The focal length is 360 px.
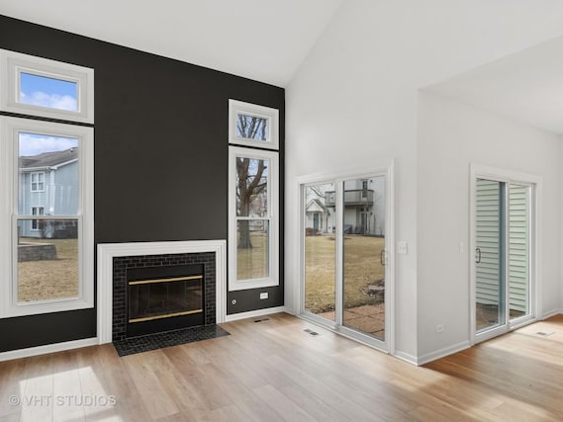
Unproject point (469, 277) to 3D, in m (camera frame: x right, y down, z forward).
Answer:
(2.16, 0.76, 4.06)

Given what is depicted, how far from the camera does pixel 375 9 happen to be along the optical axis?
410cm

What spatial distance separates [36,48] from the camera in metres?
3.99

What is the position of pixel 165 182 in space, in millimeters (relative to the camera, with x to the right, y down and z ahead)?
(-1494, -371, 4702)

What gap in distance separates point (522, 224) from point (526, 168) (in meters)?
0.80

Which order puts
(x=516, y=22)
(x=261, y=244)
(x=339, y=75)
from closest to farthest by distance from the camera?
(x=516, y=22), (x=339, y=75), (x=261, y=244)

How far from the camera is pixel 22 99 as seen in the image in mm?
3947

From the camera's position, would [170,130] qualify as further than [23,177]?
Yes

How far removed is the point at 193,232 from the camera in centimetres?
490

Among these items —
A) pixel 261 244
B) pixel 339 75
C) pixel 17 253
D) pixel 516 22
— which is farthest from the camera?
pixel 261 244

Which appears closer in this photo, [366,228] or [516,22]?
[516,22]

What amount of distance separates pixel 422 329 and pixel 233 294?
2.65 metres

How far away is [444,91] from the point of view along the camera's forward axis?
372 centimetres

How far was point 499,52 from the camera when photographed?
294cm

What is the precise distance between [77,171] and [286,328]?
3.21 metres

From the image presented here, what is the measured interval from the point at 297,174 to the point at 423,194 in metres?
2.18

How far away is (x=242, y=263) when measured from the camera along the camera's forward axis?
533cm

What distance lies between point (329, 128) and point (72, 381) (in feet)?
13.0

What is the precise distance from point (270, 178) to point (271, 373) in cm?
301

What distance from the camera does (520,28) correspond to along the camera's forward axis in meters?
2.77

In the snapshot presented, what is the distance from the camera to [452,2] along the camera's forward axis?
3.23 meters

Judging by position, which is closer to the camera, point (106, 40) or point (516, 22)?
point (516, 22)

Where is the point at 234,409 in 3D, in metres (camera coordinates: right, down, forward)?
(-0.36, 1.53, 2.79)
